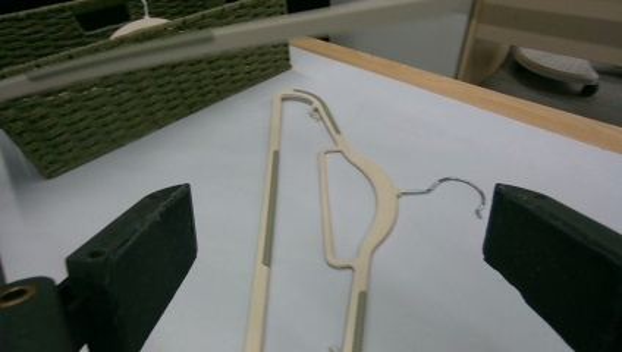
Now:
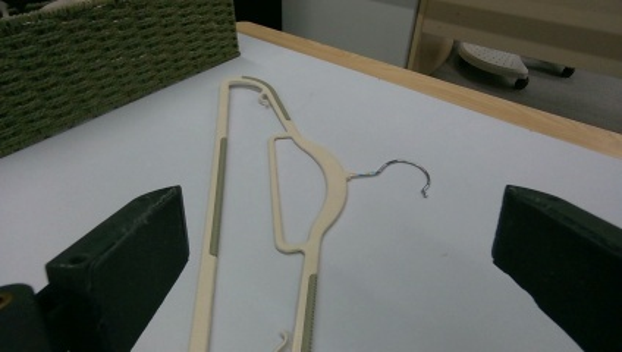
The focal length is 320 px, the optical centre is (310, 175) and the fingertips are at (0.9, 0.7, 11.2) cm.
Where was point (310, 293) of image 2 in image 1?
[360, 309]
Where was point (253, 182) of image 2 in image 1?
[303, 195]
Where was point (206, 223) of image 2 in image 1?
[259, 234]
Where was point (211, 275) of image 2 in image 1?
[264, 284]
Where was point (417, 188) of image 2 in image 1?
[471, 207]
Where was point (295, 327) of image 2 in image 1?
[344, 342]
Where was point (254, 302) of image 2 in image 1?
[305, 315]
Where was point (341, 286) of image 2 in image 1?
[390, 304]
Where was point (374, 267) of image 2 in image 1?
[425, 287]
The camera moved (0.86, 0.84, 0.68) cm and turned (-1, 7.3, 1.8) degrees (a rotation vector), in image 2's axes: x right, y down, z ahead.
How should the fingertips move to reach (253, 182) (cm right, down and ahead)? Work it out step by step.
In image 1: (303, 195)
Lens distortion: small
Corrected for the turn = (303, 195) rotated by (1, -7.3, -1.8) degrees = (262, 190)
Parallax in x = 262 - 253 = 9 px, too small to triangulate
Depth: about 30.5 cm
Right of the camera = (x - centre x) * depth / focal length = (253 - 310) * 30.5 / 320 = -5.4 cm
Down from the camera = (y - centre y) * depth / focal length = (182 - 175) * 30.5 / 320 = 0.7 cm
Offset = (right, down, depth) - fingertips = (-5.4, 0.7, 30.5) - (0.9, 0.7, 11.2) = (-6.3, 0.0, 19.3) cm
Would closing now pinch that exact spot? no
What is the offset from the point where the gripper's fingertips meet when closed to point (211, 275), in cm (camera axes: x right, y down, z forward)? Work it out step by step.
In image 1: (264, 284)
Lens distortion: small
Corrected for the turn = (264, 284) rotated by (1, -7.3, -1.8) degrees = (225, 283)
Parallax in x = 225 - 211 = 14 px
Pixels from centre = 225 - 310 = -85 px
Depth = (focal length * move right - pixels from centre * move ahead) / parallax = (320 * 0.86 - (-85) * 0.68) / 14 = (275.2 - (-57.8)) / 14 = 333 / 14 = 23.8 cm
Right of the camera = (x - centre x) * depth / focal length = (211 - 310) * 23.8 / 320 = -7.4 cm
Down from the camera = (y - centre y) * depth / focal length = (275 - 175) * 23.8 / 320 = 7.4 cm
Offset = (right, down, depth) - fingertips = (-7.4, 7.4, 23.8) - (0.9, 0.7, 11.2) = (-8.3, 6.7, 12.6) cm
Would closing now pinch that exact spot? no
